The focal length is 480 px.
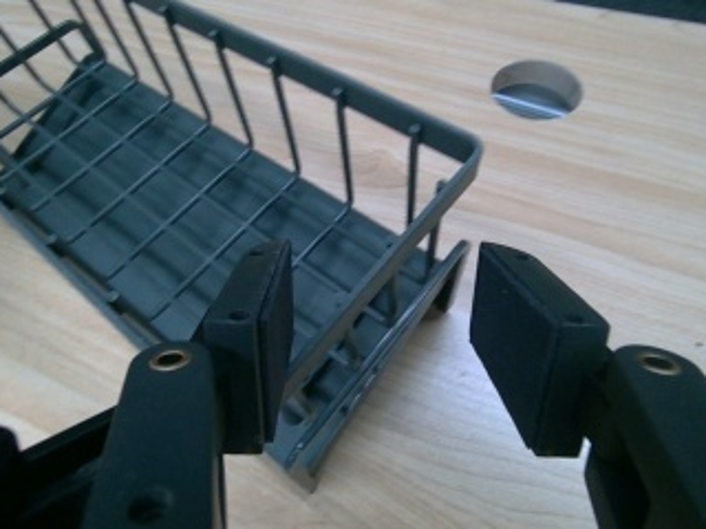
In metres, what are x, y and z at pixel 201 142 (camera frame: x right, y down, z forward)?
(-0.073, -0.059, 0.231)

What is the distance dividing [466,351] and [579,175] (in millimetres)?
112

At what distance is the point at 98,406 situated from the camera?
201 millimetres

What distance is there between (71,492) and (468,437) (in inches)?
5.96

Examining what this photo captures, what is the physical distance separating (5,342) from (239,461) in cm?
12.9

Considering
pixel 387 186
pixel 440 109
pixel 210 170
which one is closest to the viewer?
pixel 210 170

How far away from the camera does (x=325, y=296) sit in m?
0.189

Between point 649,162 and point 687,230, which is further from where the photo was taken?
point 649,162

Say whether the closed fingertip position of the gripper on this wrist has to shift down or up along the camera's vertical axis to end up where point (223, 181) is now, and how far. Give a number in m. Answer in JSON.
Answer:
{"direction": "up", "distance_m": 0.045}

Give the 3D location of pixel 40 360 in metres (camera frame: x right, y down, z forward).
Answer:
(-0.141, 0.043, 0.213)

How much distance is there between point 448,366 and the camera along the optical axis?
0.648 feet

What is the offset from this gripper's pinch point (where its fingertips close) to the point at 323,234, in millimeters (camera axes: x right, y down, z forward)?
(-19, -19, 82)

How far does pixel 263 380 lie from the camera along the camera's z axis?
0.078 meters

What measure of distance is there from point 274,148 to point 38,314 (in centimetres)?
14.4

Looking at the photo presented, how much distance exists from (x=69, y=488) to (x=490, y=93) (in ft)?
0.898

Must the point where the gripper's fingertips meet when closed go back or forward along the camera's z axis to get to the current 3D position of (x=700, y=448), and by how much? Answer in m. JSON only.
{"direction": "back", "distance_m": 0.059}

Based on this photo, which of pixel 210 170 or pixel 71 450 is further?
pixel 210 170

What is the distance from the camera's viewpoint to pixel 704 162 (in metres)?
0.239

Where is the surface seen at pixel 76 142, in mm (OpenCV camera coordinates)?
(-142, -63, 242)

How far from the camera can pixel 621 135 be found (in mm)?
252

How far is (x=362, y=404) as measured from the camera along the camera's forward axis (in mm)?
192

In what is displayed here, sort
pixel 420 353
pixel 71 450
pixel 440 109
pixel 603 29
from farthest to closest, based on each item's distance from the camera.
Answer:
pixel 603 29
pixel 440 109
pixel 420 353
pixel 71 450

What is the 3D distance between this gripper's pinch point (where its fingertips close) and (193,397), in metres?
0.059

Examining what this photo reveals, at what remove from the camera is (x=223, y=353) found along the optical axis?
0.075 metres

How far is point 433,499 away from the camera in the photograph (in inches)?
6.84

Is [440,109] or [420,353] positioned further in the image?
[440,109]

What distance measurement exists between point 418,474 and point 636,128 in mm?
209
